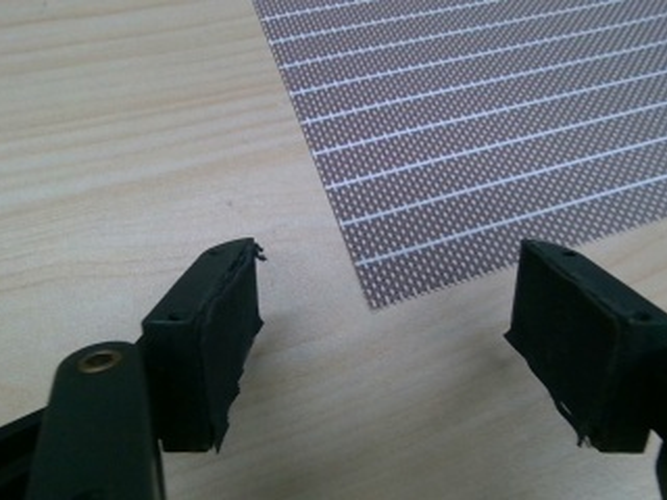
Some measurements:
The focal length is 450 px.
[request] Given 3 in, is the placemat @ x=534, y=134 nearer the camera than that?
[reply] No.
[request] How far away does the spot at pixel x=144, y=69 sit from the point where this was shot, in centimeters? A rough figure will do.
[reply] That's 15 cm.
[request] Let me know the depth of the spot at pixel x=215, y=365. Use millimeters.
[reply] Roughly 72 mm.
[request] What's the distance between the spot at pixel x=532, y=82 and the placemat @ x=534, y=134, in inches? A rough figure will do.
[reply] About 1 in apart.
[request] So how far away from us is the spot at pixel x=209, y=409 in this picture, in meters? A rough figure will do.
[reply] Estimated at 0.07 m.
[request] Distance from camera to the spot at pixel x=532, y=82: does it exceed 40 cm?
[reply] No.
